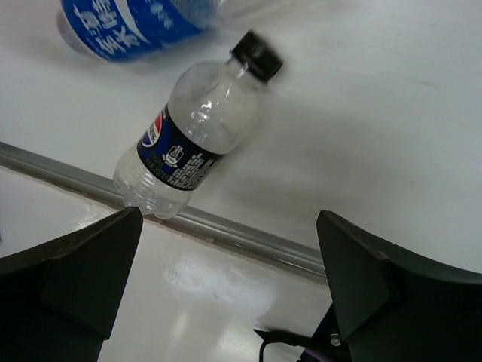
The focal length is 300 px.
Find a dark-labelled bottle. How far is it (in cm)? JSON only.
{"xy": [196, 128], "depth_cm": 19.1}
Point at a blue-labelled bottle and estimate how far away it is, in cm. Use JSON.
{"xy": [128, 26], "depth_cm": 16.4}
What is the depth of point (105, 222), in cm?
12.0
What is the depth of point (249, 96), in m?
0.196
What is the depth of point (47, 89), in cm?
26.8
